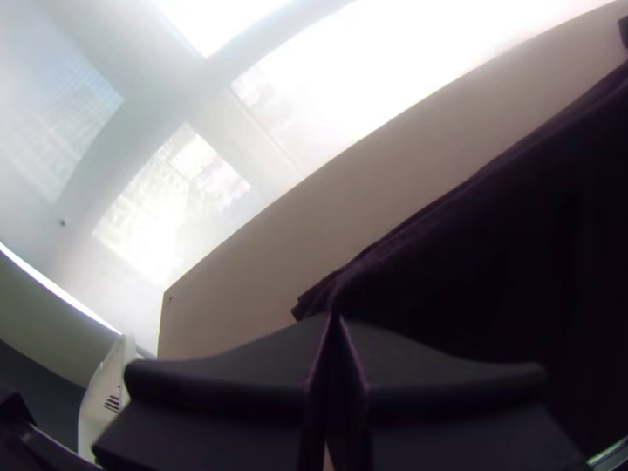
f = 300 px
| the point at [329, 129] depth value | 44.4 centimeters |
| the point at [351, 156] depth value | 31.3 centimeters |
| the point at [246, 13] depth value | 32.4 centimeters |
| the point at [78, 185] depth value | 41.3 centimeters |
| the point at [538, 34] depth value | 25.4 centimeters |
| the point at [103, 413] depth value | 41.6 centimeters |
